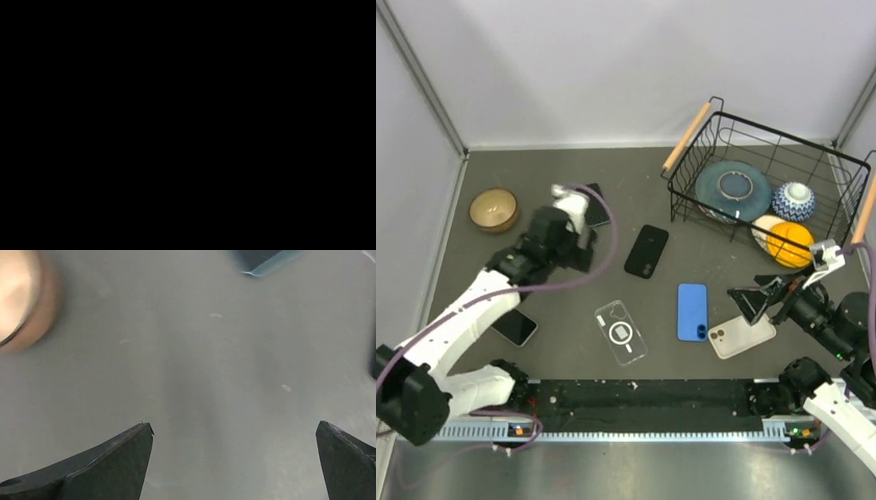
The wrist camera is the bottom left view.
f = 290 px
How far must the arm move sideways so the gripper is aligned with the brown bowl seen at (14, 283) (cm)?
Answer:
Maybe 21.1 centimetres left.
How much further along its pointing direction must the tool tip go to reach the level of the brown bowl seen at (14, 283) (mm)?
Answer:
174 millimetres more.
